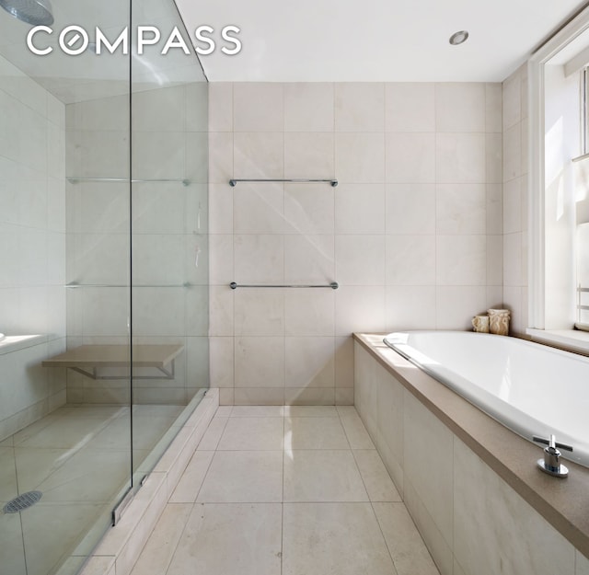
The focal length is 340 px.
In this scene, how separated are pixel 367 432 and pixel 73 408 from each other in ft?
5.12

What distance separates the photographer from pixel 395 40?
1925 millimetres

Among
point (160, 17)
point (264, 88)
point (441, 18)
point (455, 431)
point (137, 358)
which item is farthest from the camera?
point (264, 88)

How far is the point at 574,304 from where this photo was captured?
2.01m

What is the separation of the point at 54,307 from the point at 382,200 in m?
2.04

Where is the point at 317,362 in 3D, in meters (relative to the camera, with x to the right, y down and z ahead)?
(0.16, 0.52, 2.36)

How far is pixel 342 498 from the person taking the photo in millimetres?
1383

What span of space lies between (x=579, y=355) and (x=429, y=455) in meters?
1.10

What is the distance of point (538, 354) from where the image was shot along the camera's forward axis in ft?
5.88

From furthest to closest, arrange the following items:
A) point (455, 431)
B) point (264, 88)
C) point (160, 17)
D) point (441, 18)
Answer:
point (264, 88), point (441, 18), point (160, 17), point (455, 431)

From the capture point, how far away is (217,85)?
2318 mm

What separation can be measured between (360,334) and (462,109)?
1.69m

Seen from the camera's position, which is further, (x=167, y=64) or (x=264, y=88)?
(x=264, y=88)

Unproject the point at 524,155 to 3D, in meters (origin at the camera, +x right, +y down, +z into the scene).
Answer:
(1.43, -0.83, 2.13)

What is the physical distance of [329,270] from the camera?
234cm

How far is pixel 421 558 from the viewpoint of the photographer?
1.09 meters

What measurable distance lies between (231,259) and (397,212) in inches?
46.4

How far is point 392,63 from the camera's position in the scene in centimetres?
212

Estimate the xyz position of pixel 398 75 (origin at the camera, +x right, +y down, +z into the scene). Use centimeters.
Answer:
(69, -140, 226)

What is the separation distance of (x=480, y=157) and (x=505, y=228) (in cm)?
51

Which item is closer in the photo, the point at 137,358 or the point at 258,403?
the point at 137,358

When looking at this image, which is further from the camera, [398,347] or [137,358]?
[398,347]

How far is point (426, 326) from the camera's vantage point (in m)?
2.36
